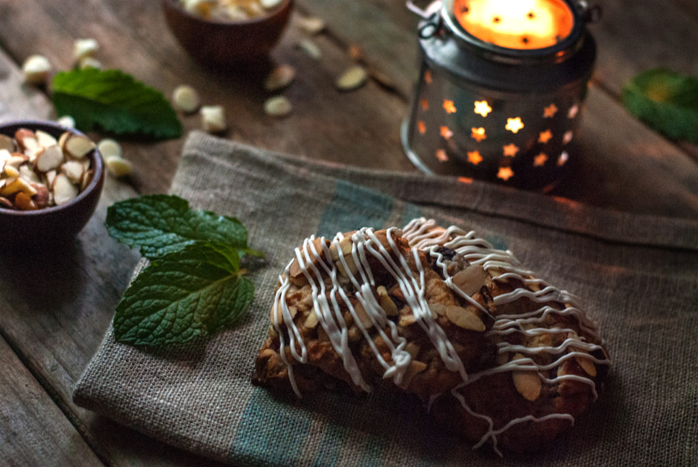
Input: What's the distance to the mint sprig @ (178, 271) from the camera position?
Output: 0.380 m
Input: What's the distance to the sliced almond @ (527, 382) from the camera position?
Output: 0.352 m
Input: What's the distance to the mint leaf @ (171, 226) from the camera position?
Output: 0.400 m
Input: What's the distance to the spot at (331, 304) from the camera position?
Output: 0.352 m
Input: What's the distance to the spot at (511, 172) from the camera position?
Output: 0.453 m
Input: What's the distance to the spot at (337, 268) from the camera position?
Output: 0.360 m
